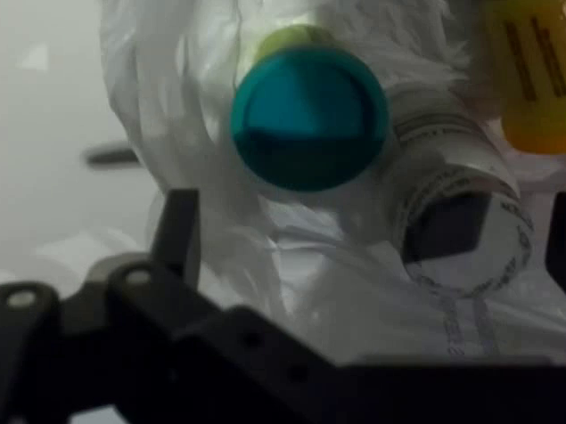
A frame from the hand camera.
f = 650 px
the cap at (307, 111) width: 2.0in
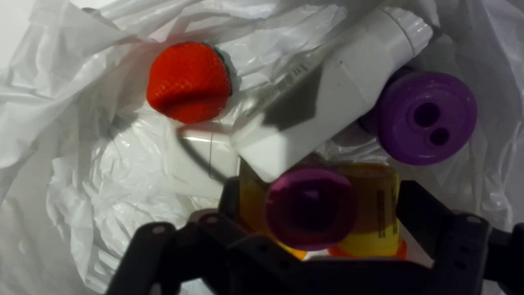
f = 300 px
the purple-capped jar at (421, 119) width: 1.8in
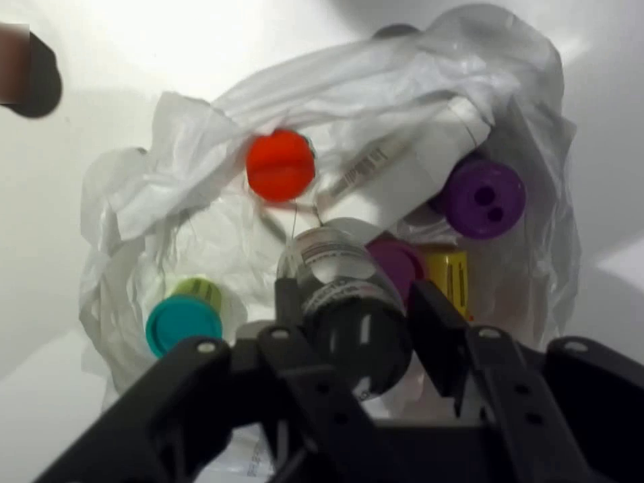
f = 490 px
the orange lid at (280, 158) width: 1.7in
